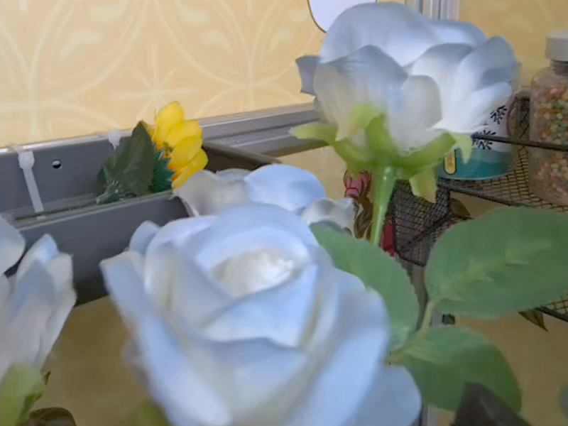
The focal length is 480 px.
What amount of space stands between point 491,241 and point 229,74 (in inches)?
10.86

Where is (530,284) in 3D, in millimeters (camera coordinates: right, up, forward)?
(81, -20, 179)

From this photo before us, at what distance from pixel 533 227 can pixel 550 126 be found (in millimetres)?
234

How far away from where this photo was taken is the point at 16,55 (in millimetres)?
282

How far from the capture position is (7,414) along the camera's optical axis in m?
0.10

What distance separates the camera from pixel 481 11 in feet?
1.68

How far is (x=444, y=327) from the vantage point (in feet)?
0.64

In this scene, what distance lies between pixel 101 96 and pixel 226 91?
0.368ft

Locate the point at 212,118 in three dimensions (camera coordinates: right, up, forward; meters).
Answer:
(-0.061, 0.075, 0.389)

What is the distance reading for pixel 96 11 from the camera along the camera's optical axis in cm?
30.9

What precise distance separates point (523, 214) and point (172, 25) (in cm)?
27.9

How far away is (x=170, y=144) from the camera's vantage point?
25.4cm

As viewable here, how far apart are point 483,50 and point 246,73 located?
26.4cm

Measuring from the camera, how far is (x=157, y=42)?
1.138 feet

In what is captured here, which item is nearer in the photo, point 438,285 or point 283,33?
point 438,285

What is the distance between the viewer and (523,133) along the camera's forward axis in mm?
398

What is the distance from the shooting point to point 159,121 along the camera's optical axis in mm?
258

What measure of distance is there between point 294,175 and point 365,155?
0.03m

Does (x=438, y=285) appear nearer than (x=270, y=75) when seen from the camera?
Yes

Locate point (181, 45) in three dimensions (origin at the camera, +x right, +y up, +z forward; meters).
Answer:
(-0.082, 0.126, 0.360)
